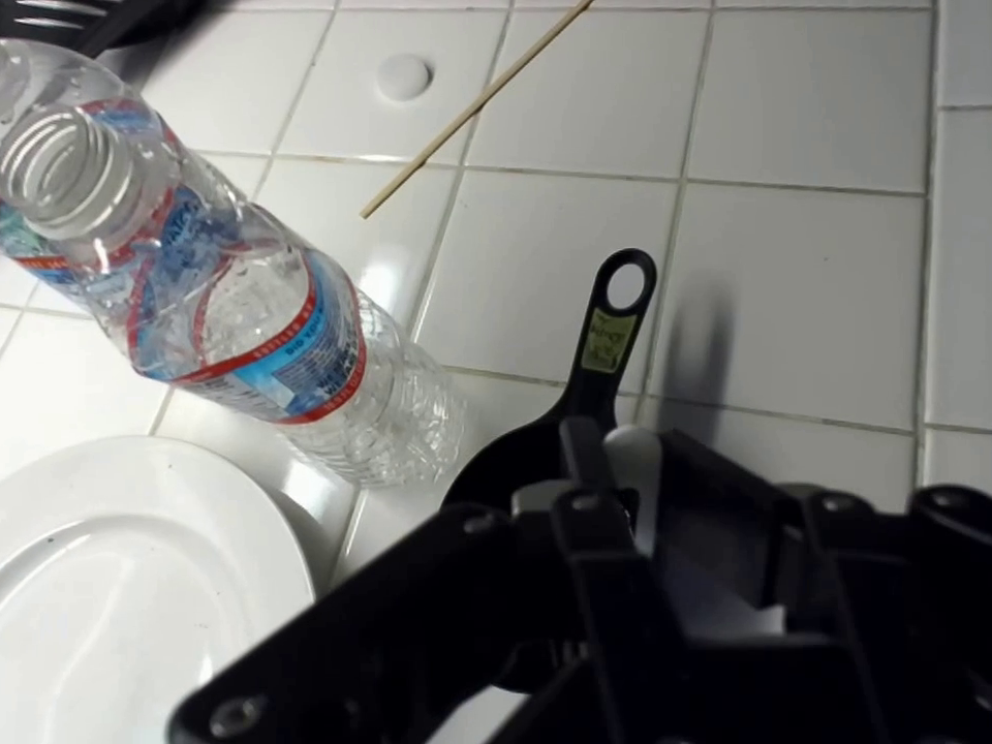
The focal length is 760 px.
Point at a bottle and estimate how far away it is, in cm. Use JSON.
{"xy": [236, 316], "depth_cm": 19.2}
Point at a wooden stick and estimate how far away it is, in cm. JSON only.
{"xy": [516, 68], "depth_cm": 41.0}
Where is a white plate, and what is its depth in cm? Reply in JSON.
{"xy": [116, 571], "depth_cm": 32.6}
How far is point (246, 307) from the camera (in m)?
0.192
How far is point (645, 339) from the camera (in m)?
0.328
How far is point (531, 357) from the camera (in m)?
0.336
